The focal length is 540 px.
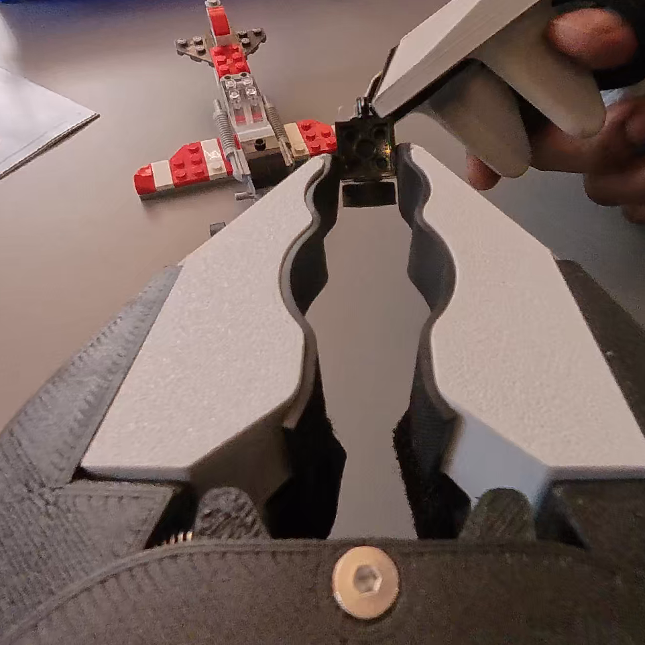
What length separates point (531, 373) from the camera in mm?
76

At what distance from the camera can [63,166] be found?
0.850 feet

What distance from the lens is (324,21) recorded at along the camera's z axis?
329mm

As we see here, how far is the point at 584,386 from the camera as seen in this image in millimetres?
74

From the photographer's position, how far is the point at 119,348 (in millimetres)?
84

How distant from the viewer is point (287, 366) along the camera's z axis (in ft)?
0.262

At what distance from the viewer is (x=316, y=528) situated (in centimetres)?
17.5

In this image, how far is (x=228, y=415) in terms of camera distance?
0.246 feet

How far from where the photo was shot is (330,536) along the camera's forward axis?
175mm
